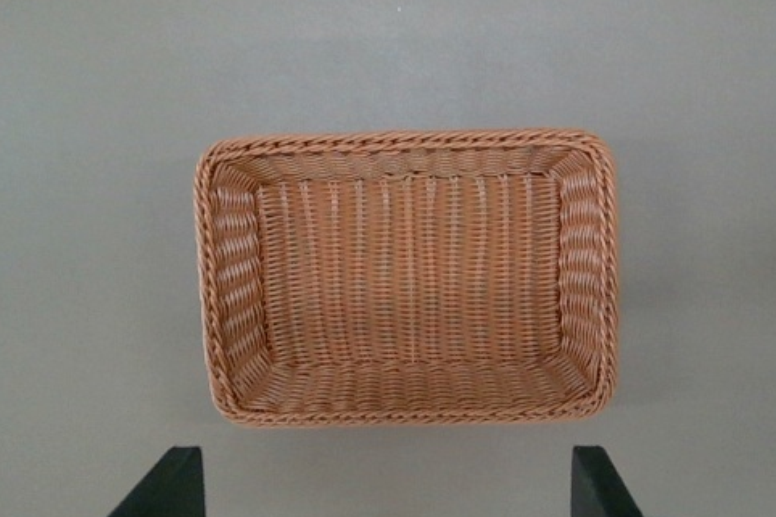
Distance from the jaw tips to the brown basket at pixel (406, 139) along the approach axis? 34.8 cm.
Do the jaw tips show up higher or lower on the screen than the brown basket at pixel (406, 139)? Lower.
